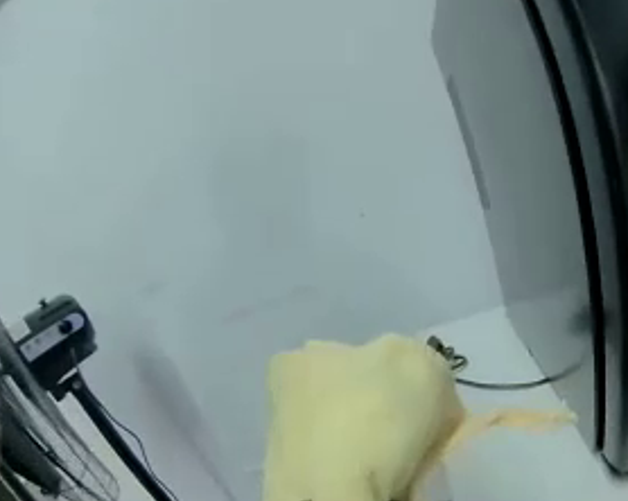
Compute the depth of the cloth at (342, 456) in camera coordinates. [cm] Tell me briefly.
The z-distance from the camera to the cloth at (342, 456) is 9.4 cm.
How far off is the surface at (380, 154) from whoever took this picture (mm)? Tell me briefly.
From the lens, the surface at (380, 154) is about 754 mm away.
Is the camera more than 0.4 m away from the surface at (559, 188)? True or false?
False.
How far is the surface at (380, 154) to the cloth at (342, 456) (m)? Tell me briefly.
The distance from the surface at (380, 154) to the cloth at (342, 456) is 0.729 m.
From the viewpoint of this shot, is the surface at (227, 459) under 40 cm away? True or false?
False.
